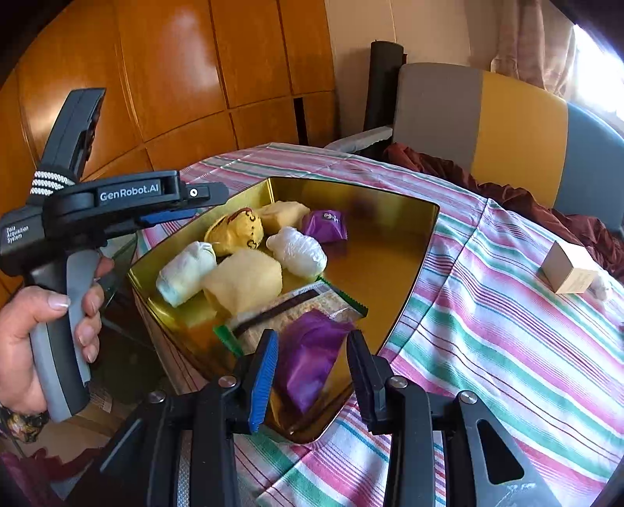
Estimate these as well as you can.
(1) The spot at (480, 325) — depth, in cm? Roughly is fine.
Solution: 18 cm
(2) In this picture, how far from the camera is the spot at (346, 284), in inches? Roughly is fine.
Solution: 10 in
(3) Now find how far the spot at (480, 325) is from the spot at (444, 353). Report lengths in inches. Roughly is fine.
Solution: 2 in
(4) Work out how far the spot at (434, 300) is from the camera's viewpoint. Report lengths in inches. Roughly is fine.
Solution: 8 in
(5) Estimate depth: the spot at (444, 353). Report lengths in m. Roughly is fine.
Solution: 0.17 m
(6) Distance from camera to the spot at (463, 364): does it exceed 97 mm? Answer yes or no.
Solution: yes
